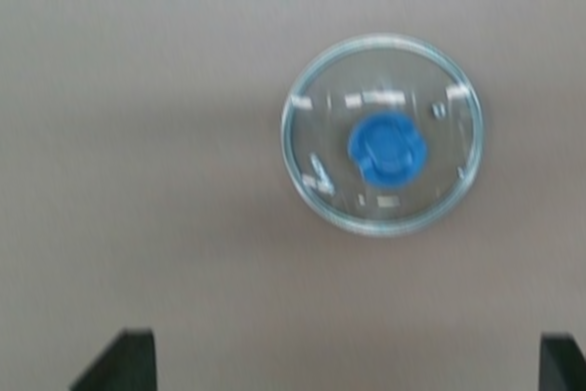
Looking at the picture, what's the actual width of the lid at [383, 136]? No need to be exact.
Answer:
around 171 millimeters
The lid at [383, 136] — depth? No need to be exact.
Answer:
around 509 millimeters
